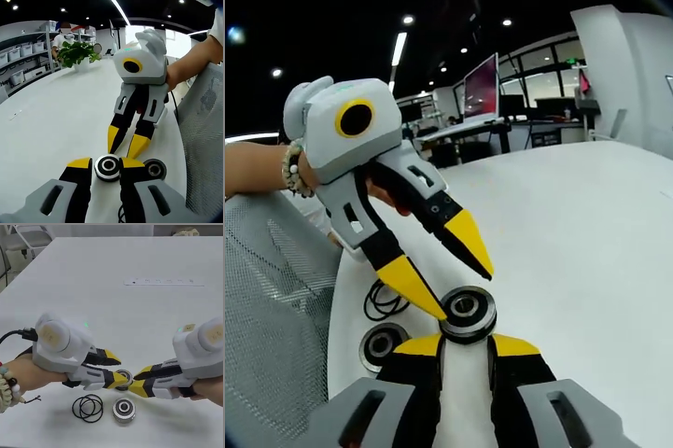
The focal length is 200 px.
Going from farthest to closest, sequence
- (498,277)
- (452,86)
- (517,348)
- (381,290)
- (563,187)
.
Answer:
(452,86) → (563,187) → (381,290) → (498,277) → (517,348)

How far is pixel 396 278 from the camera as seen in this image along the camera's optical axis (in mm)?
111

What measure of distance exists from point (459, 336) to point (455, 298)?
2.9 centimetres

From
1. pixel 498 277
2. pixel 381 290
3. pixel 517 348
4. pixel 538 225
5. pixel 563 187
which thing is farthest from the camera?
pixel 563 187

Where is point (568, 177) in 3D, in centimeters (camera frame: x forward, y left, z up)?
(31.4, -22.2, 9.2)

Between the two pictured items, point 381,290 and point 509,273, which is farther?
point 381,290

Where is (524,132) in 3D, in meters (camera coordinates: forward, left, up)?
(1.646, -0.695, 0.892)

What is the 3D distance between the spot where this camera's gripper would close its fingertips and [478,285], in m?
0.047

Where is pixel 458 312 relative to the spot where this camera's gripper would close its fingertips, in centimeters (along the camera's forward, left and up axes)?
(0.3, 1.0, 1.0)

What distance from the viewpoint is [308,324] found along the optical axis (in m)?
0.159

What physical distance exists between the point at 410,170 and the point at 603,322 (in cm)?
18.6

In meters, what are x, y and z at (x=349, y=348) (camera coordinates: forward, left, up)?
(0.132, 0.091, -0.106)

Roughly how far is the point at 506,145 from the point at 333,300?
71.6cm

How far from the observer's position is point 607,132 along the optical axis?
4.632 ft

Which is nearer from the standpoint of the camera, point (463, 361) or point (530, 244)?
point (463, 361)

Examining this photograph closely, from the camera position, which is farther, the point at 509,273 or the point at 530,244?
the point at 530,244

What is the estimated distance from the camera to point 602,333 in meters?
0.089

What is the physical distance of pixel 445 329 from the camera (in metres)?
0.118

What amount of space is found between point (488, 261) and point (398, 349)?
78mm

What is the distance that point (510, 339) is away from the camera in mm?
86

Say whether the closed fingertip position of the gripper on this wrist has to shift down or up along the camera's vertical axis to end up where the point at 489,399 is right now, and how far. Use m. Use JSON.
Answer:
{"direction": "down", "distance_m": 0.035}

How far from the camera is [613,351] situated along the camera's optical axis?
2.95 inches

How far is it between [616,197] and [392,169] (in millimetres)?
306

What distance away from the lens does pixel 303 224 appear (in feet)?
0.795

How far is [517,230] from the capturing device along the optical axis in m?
0.216

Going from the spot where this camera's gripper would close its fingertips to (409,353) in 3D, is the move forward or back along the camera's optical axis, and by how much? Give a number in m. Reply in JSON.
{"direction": "back", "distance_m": 0.040}

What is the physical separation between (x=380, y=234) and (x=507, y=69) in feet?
14.579
